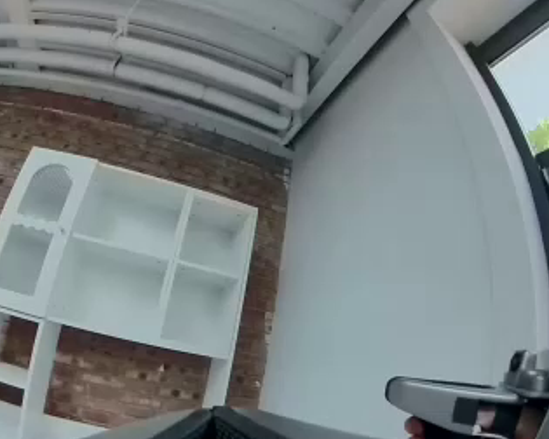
How far apart, point to point, are point (288, 370) and point (375, 321) in millimetres? Straight line: 501 millimetres.
Which is farther out, point (309, 115) or point (138, 256)? The farther one is point (309, 115).
Tell me how far into the scene point (366, 54) sits, measured from the camera. Report lengths in millimetres. The depth is 1378 millimetres.
